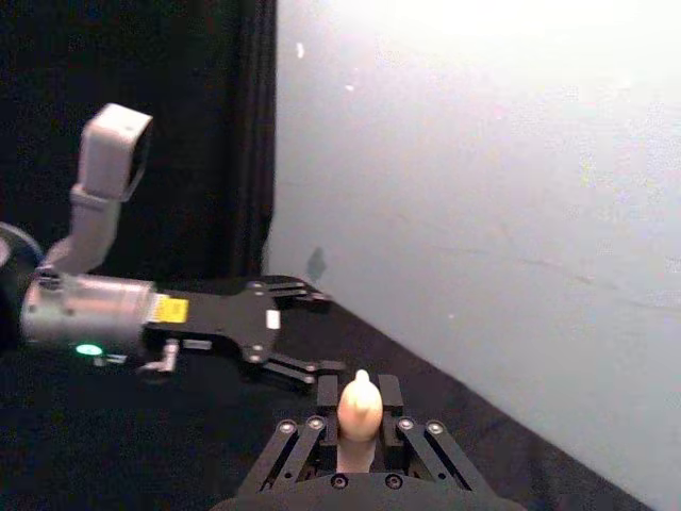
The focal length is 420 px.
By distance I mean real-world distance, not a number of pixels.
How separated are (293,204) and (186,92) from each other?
312 mm

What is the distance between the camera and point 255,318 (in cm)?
32.9

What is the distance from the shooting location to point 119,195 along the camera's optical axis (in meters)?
0.232

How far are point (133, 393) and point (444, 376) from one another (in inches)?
14.39

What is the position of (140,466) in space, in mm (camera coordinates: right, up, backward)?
(-165, -177, -348)

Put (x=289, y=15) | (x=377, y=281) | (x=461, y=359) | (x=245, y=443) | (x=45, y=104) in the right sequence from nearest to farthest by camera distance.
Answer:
(x=245, y=443), (x=461, y=359), (x=377, y=281), (x=45, y=104), (x=289, y=15)

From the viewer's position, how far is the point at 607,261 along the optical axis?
0.389 metres

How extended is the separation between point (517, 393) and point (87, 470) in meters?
0.430

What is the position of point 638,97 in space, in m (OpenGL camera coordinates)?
(0.260, 0.137, -0.359)

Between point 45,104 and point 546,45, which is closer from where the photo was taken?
point 546,45

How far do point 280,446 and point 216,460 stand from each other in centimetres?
28.4

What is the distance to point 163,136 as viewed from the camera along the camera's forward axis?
843 mm

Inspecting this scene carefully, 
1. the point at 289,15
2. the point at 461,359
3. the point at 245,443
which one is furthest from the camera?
the point at 289,15

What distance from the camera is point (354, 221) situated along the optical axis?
0.706 m

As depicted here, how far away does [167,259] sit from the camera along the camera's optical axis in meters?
0.910

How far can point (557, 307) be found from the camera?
16.95 inches

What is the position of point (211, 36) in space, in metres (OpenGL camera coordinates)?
(-0.257, 0.444, -0.842)

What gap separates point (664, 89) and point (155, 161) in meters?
0.816

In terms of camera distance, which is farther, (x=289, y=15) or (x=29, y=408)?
(x=289, y=15)

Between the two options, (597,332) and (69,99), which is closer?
(597,332)

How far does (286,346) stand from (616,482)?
0.396m

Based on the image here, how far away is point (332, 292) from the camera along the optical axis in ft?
2.541

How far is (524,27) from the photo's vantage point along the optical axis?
439 millimetres
